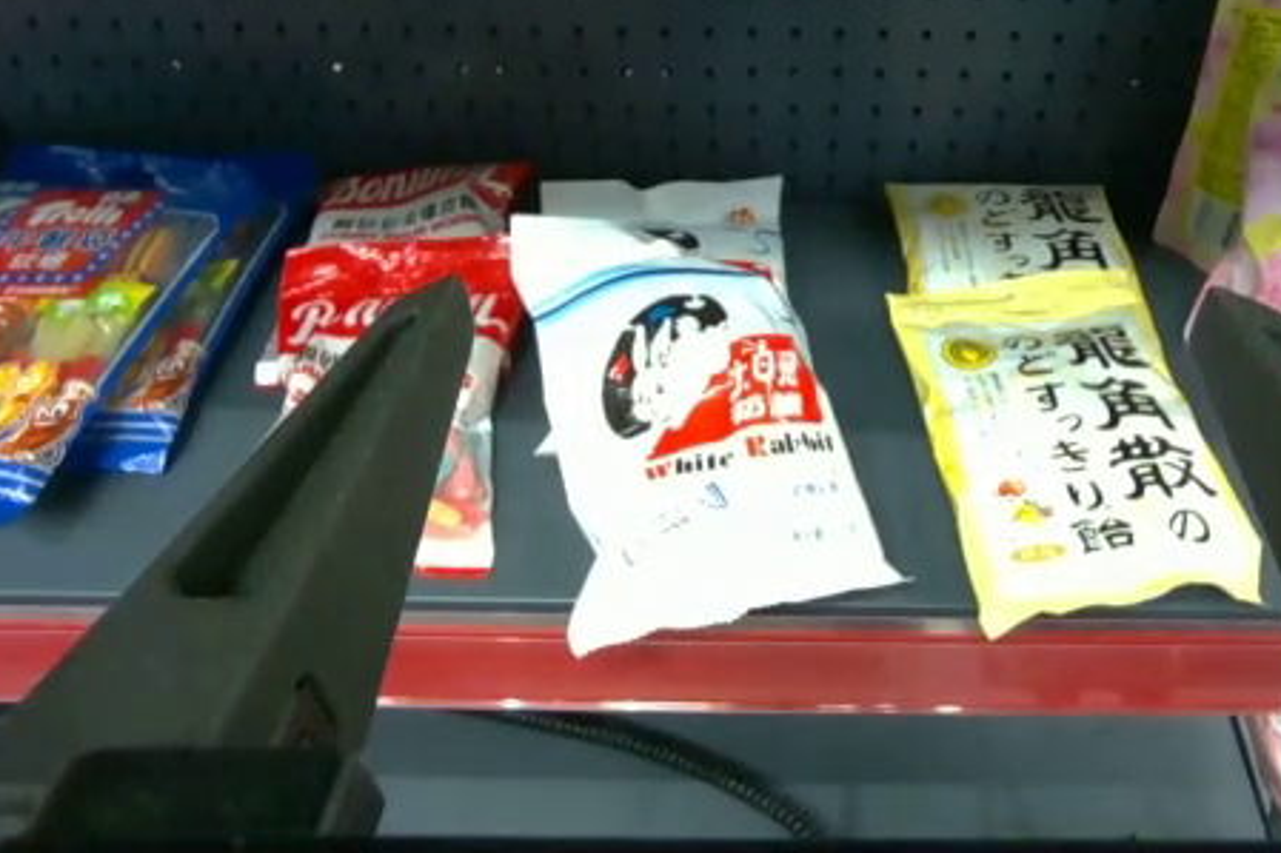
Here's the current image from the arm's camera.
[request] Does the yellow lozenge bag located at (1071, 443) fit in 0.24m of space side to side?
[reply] Yep.
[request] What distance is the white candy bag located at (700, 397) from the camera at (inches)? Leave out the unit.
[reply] 14.0
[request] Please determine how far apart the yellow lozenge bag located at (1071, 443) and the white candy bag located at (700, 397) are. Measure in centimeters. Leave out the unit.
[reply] 14.6
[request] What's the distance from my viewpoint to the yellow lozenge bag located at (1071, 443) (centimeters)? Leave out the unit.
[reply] 36.8
